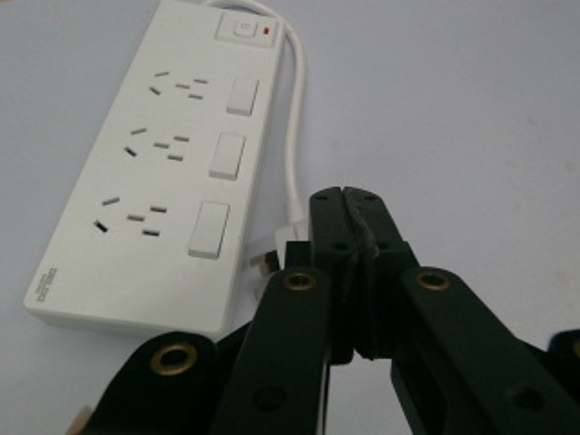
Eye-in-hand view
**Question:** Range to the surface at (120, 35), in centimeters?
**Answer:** About 28.4 cm from the camera.

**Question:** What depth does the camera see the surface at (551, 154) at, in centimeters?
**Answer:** Looks like 26.4 cm.

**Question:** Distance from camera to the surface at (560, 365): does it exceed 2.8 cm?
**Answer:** Yes

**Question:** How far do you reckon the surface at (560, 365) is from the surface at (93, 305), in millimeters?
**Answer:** Straight line: 172 mm.

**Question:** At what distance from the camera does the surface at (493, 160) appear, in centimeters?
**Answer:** 25.6 cm.

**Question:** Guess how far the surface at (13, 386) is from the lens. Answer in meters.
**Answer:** The surface at (13, 386) sits about 0.179 m away.

